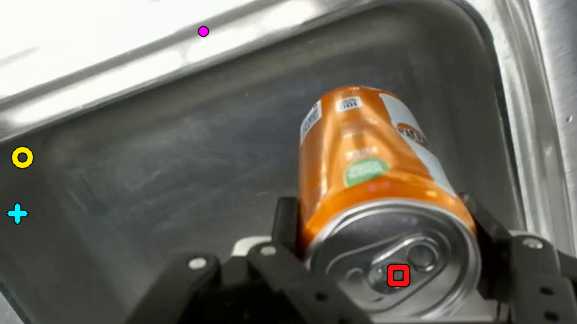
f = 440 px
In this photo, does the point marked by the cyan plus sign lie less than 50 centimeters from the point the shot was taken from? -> yes
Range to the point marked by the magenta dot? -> approximately 24.6 centimeters
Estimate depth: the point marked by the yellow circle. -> approximately 36.0 centimeters
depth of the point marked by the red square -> approximately 14.1 centimeters
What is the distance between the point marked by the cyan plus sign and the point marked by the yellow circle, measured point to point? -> approximately 4.6 centimeters
